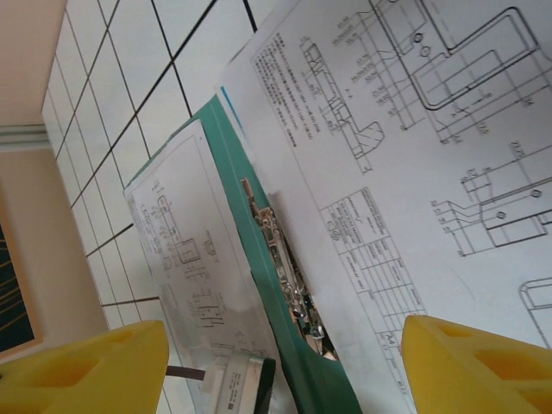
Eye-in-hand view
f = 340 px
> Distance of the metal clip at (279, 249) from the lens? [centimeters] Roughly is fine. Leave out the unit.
22
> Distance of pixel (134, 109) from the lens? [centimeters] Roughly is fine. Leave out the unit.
36
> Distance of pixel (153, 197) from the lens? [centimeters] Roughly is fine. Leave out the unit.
37
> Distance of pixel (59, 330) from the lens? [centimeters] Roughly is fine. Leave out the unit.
66
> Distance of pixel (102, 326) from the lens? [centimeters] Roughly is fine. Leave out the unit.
70
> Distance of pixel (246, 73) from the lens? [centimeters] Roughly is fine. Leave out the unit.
22
